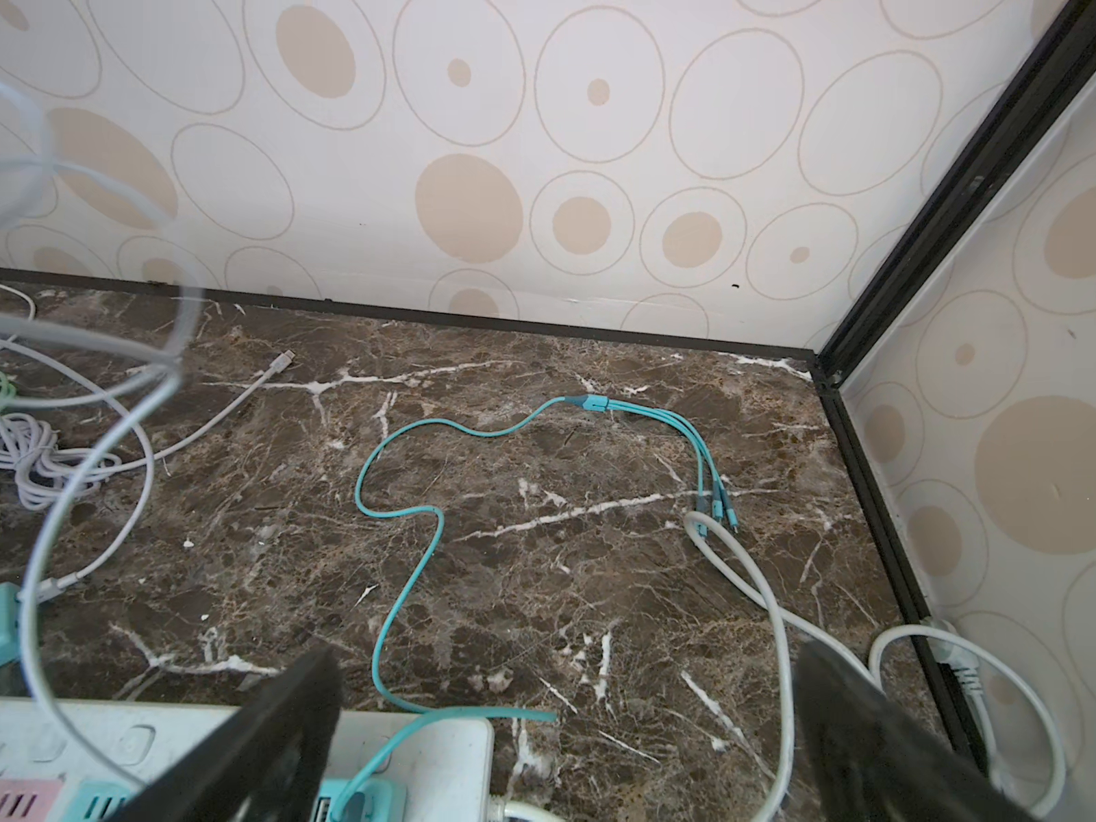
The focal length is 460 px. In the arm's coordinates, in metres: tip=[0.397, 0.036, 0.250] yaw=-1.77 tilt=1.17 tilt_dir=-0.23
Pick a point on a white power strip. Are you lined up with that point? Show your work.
White power strip: pixel (31, 780)
Where the gripper would land, going straight down: (529, 772)
Error right in the image ~ -0.250 m
Error up in the image ~ -0.005 m
Image right, in the arm's axes = (cos(yaw), sin(yaw)) = (cos(-1.77), sin(-1.77)) = (-0.198, -0.980)
Image up, in the arm's axes = (-sin(yaw), cos(yaw)) = (0.980, -0.198)
Move = error right * image right + error up * image up = -0.250 * (-0.198, -0.980) + (-0.005) * (0.980, -0.198) = (0.045, 0.246) m
New position = tip + move = (0.397, 0.036) + (0.045, 0.246) = (0.442, 0.282) m
Distance to move = sqrt(0.045**2 + 0.246**2) = 0.250 m
Lined up (within 0.02 m)? 0.250 >= 0.02, so no
